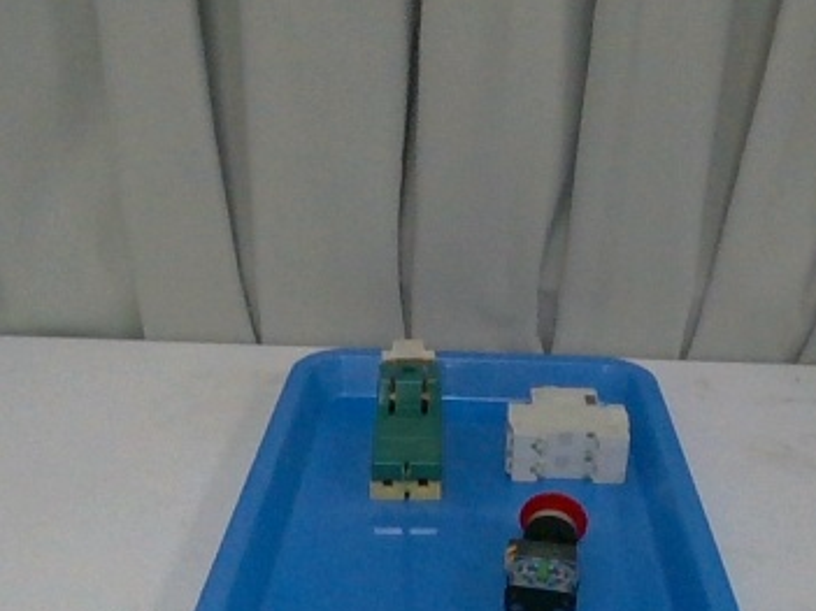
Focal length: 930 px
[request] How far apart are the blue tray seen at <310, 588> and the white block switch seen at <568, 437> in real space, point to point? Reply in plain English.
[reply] Straight-line distance, the blue tray seen at <310, 588> to the white block switch seen at <568, 437>: 18.7cm.
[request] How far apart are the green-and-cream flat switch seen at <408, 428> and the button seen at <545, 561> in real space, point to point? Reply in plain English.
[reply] Straight-line distance, the green-and-cream flat switch seen at <408, 428> to the button seen at <545, 561>: 15.3cm.
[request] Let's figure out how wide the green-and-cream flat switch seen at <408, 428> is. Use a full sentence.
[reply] The estimated width of the green-and-cream flat switch seen at <408, 428> is 4.3cm.
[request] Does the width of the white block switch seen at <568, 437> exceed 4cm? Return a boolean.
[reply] True
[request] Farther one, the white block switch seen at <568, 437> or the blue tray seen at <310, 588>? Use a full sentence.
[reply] Of the two, the white block switch seen at <568, 437> and the blue tray seen at <310, 588>, the farther is the white block switch.
